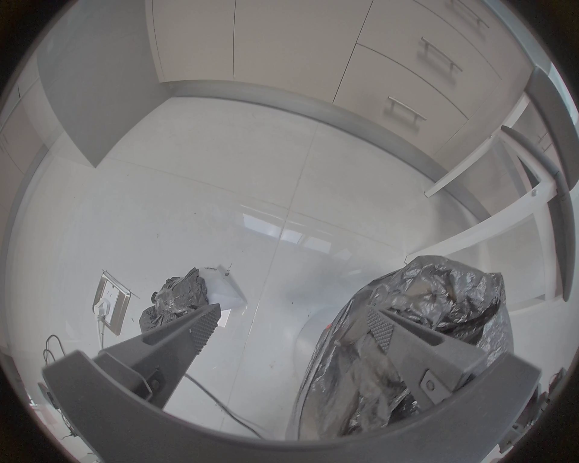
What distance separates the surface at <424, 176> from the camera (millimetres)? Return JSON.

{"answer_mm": 578}

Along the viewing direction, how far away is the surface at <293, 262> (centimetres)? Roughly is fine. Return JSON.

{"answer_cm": 33}

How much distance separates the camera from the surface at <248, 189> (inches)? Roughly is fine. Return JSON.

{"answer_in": 15}

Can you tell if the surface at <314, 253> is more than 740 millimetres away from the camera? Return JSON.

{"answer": false}

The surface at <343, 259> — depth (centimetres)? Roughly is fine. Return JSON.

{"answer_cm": 36}

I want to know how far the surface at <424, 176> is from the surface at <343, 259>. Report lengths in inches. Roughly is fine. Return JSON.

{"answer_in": 26}

